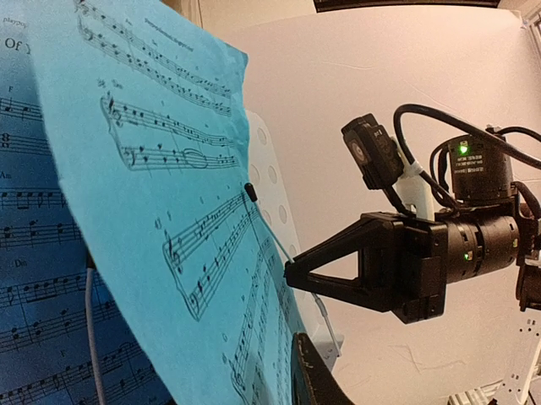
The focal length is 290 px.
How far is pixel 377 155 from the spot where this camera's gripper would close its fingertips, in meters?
0.15

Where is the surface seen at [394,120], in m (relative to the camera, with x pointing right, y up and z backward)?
(0.096, 0.057, -0.190)

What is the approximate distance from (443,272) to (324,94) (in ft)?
1.47

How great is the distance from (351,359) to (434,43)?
0.71m

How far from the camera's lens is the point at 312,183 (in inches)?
21.56

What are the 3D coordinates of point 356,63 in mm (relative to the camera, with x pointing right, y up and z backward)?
(186, 266, -510)

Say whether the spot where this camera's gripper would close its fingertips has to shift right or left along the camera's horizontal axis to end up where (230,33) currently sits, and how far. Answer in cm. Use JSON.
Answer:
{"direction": "left", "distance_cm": 7.1}

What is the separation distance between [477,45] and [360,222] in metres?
0.58

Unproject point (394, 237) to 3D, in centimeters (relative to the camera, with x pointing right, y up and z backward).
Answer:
(8.8, -2.7, -17.9)

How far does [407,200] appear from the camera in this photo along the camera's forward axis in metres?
0.20

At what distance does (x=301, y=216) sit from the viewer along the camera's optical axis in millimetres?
556

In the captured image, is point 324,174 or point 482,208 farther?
point 324,174

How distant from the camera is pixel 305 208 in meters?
0.55

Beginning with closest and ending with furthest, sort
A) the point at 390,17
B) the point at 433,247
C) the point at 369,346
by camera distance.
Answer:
1. the point at 433,247
2. the point at 390,17
3. the point at 369,346

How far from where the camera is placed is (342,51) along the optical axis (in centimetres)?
51.3

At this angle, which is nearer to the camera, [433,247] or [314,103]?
[433,247]

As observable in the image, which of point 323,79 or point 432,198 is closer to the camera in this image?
point 432,198

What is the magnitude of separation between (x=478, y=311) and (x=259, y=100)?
0.67m

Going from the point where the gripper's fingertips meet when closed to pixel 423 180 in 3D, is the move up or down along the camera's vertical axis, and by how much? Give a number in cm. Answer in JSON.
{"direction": "up", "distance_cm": 6.5}

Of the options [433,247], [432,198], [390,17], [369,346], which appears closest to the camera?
[433,247]

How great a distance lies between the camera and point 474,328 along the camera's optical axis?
1.591ft

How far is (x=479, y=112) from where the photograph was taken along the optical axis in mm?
458

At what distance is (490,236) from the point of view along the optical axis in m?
0.18

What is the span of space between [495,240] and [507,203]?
4.0 cm

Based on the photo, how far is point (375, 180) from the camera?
0.20 m

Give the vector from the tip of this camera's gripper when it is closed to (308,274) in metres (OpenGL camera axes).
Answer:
(0.033, -0.002, -0.104)
